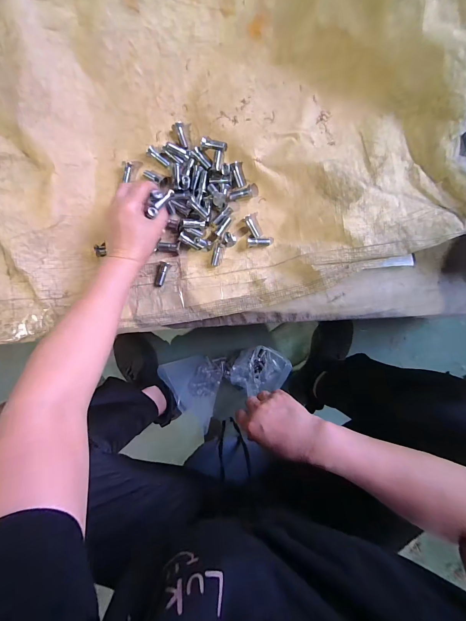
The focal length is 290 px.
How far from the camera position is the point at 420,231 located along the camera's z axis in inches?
15.63

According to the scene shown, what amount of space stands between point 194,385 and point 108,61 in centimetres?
63.3

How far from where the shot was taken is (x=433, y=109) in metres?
0.411

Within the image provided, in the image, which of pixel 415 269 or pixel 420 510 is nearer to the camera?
pixel 420 510

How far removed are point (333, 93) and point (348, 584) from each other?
58.6 cm

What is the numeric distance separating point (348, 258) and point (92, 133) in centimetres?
41.9

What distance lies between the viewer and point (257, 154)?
42.6cm

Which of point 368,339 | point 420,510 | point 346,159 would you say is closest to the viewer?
point 420,510

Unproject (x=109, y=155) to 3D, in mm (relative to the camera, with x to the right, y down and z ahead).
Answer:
(-190, -238, 439)

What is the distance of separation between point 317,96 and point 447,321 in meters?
0.655

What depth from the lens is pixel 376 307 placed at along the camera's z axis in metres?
0.461

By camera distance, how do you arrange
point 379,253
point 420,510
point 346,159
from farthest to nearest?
point 346,159 → point 379,253 → point 420,510

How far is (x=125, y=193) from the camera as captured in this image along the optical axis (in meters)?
0.373

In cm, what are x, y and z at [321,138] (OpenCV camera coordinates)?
(13.5, -26.3, 43.7)

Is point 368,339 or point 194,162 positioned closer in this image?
point 194,162

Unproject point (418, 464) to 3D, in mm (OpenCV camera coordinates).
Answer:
(200, 166, 310)

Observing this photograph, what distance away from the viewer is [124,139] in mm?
442

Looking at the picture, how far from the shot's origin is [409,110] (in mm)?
424

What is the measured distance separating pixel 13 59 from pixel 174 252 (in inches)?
12.76

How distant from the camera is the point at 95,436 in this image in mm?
426

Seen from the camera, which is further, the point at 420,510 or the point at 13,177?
the point at 13,177

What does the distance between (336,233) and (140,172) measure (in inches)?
12.05

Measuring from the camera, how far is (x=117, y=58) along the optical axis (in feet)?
1.374
